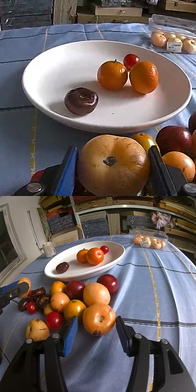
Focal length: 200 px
[request] Tell me the distance from the viewpoint to the white oval plate located at (49, 72). [metres] A rough figure will do. Number only.
[reply] 0.32
[request] Estimate depth: the yellow-orange persimmon-like fruit located at (114, 166). [metres] A rough figure will do. Number only.
[reply] 0.11
[request] Using depth, how far is point (147, 44) from the white oval plate located at (49, 72), in metres? A rough figure will do. Number only.
[reply] 0.30
[request] How far from the camera would you say point (95, 21) is, in metres? A rough figure will do. Number only.
[reply] 1.32
[request] For this image, determine the depth of point (52, 82). [metres] A rough figure will do. Number only.
[reply] 0.31
[request] Which is nearer to the camera, would you say: point (136, 121) or point (53, 8)?
[reply] point (136, 121)
